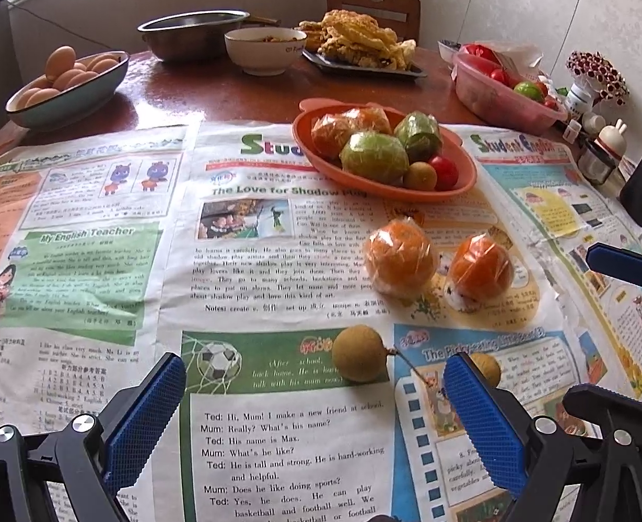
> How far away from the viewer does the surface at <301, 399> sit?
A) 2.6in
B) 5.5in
B) 5.5in
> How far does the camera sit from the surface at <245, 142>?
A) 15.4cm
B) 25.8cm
B) 25.8cm
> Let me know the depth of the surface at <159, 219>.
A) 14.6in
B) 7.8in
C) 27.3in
B) 7.8in
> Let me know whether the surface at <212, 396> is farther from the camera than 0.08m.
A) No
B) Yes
B) Yes
